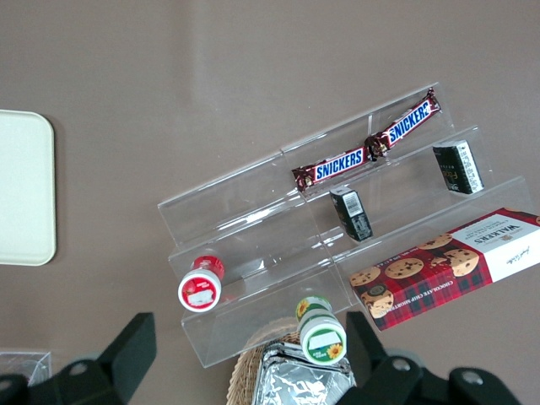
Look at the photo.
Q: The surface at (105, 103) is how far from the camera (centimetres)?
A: 56 cm
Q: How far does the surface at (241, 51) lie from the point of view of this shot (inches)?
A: 22 in
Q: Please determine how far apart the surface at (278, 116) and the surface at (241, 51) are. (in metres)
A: 0.12 m
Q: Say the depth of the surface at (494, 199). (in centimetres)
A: 55 cm
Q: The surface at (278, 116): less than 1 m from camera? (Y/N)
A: Y
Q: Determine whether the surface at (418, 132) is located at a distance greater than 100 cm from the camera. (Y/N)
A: N
